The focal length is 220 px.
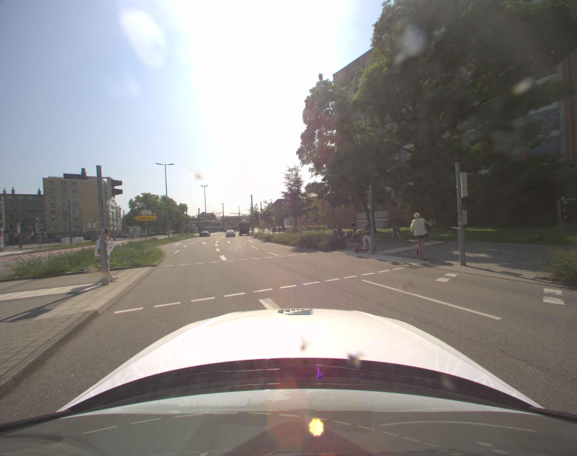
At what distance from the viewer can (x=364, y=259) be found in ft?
32.4

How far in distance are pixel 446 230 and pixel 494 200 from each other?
15.0 ft

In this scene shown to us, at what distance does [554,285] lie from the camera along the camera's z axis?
16.1 ft

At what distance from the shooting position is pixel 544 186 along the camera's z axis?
645 inches

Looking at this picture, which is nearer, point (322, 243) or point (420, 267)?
point (420, 267)

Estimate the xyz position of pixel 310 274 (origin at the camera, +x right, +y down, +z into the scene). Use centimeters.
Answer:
(59, 155, 703)

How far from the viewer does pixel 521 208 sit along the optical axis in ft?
55.2

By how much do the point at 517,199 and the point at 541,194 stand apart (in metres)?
1.30

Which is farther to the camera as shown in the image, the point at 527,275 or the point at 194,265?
the point at 194,265

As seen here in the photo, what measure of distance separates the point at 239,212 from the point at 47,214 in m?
76.1

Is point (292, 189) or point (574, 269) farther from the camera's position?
point (292, 189)

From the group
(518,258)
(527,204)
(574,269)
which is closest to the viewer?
(574,269)

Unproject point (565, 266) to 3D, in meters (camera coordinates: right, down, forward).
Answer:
(6.26, 0.90, 4.95)

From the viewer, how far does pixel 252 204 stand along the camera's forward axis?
6035 centimetres

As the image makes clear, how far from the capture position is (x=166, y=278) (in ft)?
23.6

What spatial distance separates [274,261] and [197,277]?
3.76 metres

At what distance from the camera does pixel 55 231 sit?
7866cm

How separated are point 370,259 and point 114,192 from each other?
9.82 meters

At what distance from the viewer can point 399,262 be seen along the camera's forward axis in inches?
341

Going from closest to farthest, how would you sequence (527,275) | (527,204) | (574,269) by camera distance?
(574,269) → (527,275) → (527,204)

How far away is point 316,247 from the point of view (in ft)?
48.3

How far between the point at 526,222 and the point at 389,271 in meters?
18.9

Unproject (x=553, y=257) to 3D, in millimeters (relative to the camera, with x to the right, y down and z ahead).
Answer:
(6602, 765, 5464)
